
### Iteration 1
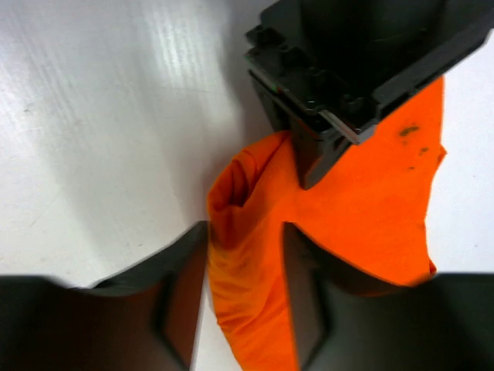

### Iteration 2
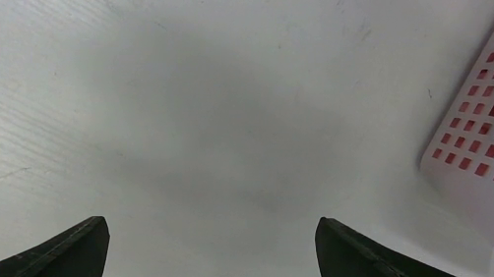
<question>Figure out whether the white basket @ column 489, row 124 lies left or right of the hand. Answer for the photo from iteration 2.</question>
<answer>right</answer>
